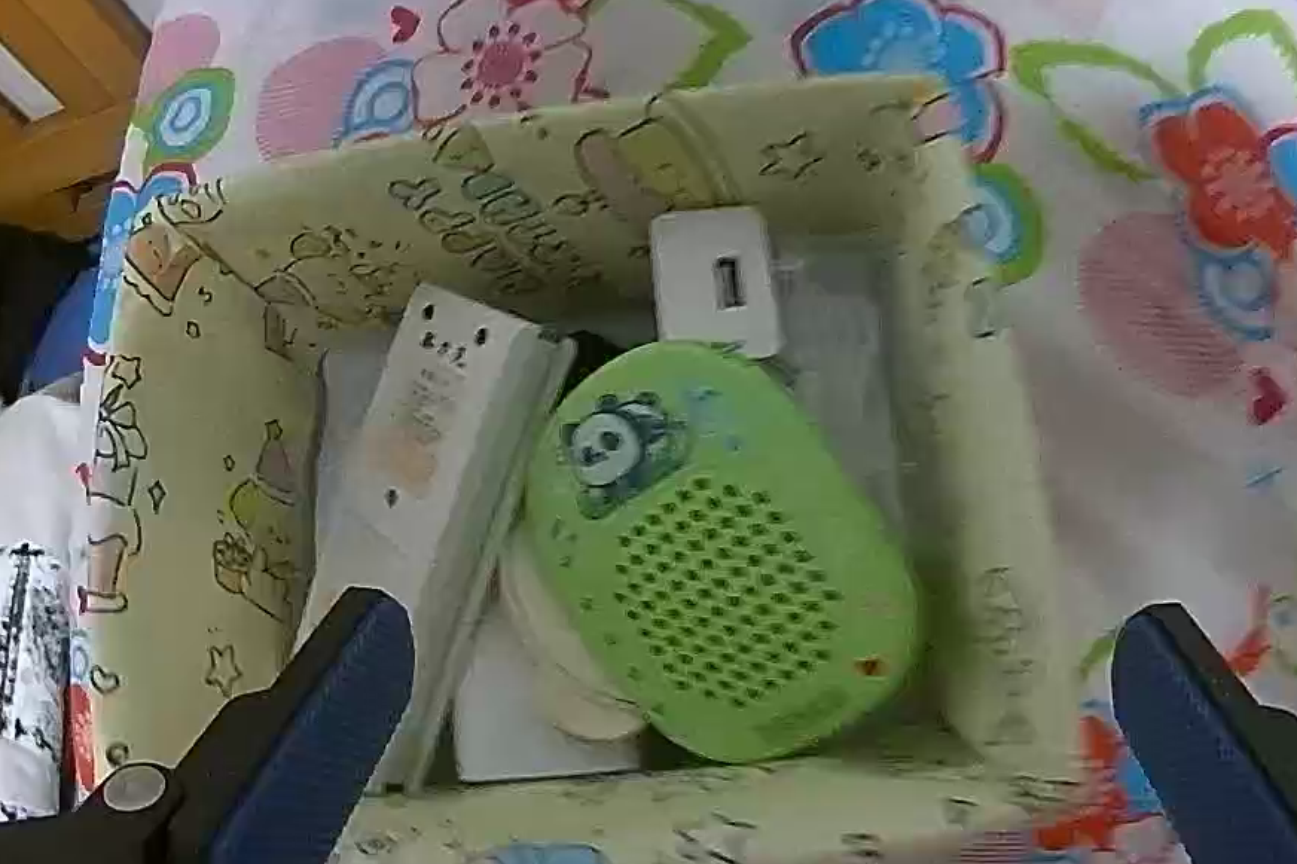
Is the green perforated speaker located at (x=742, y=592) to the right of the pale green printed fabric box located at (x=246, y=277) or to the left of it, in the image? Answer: right
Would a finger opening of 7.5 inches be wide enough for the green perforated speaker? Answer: yes
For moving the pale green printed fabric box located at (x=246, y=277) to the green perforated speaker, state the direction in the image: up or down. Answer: down
